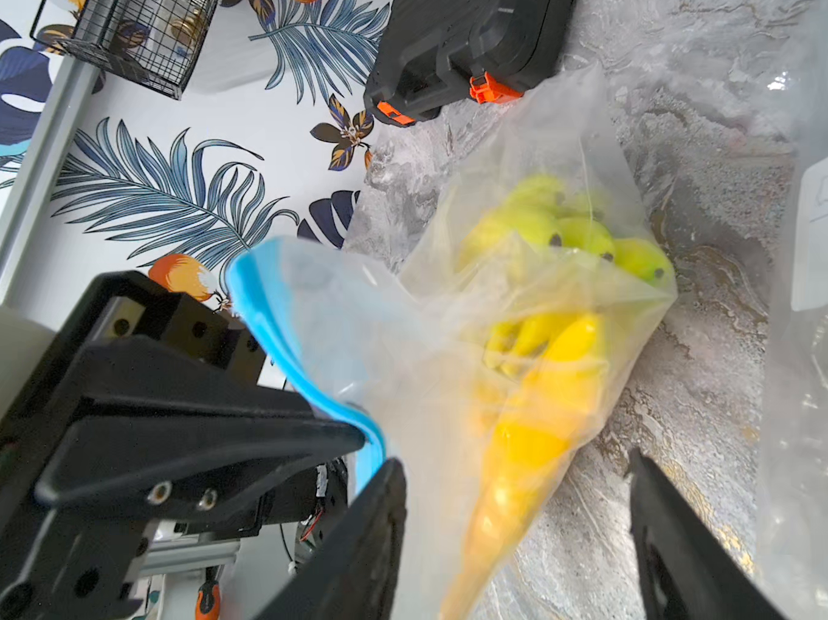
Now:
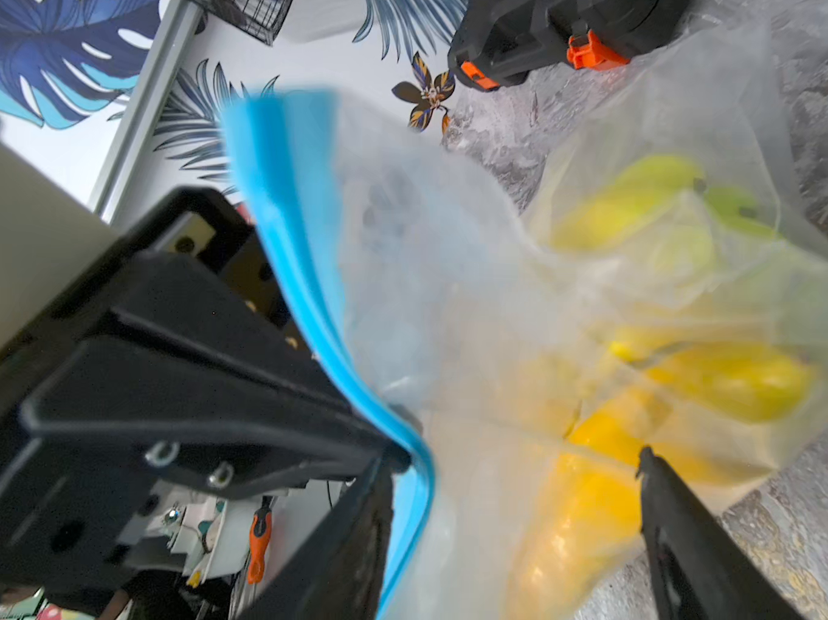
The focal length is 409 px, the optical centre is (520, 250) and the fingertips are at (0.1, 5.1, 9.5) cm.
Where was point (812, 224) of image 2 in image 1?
[651, 213]
